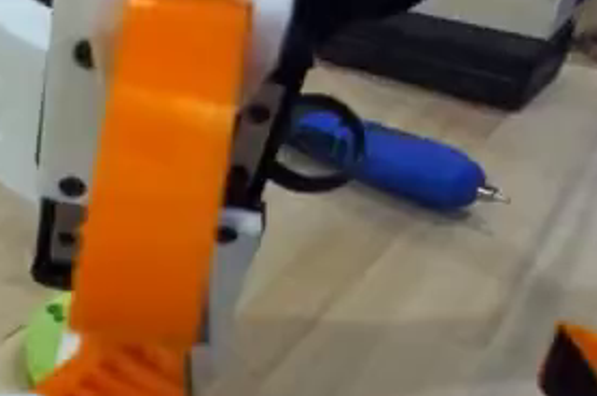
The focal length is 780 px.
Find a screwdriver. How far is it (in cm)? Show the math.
Location: (410, 166)
Edges: (389, 193), (411, 135)
Size in the image = √((411 - 389)² + (193 - 135)²) = 62 px
Real size ≈ 4.6 cm
Depth = focal length × real size / size in the image = 780 × 4.6 / 62 = 57.9 cm
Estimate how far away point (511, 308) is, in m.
0.498
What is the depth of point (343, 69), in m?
0.836
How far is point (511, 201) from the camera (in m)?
0.614
